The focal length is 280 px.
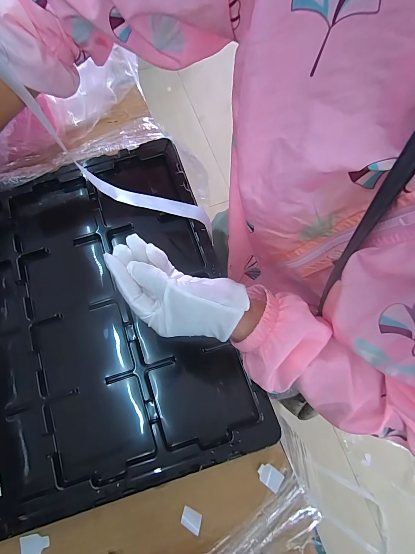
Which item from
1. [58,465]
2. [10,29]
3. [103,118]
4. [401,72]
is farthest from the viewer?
[103,118]

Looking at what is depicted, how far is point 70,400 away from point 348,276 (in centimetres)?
28.1

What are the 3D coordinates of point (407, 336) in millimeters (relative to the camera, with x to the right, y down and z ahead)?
(135, 44, 214)

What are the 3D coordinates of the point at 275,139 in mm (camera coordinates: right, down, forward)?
(48, -104, 230)

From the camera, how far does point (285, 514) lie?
0.873 feet

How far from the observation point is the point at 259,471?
0.277 metres

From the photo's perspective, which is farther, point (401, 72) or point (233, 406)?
point (233, 406)

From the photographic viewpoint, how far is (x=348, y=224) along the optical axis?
0.248m

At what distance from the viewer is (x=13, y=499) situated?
22.6cm

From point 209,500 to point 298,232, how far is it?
270 millimetres

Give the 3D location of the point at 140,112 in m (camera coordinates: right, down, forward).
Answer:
(-0.102, -0.232, 0.401)

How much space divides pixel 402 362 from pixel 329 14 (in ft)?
0.729

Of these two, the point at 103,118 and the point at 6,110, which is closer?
the point at 6,110

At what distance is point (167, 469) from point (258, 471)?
0.303 feet

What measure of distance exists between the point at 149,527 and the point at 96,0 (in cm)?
44.7

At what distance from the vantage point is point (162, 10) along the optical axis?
0.198m

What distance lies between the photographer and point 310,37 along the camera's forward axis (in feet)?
0.587

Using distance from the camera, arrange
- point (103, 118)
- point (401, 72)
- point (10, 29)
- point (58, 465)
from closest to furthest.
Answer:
point (401, 72) < point (10, 29) < point (58, 465) < point (103, 118)

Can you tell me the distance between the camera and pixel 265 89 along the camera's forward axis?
0.662 ft

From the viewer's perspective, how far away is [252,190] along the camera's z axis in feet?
0.874

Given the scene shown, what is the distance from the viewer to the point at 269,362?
0.253 meters

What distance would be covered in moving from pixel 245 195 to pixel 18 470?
1.119ft
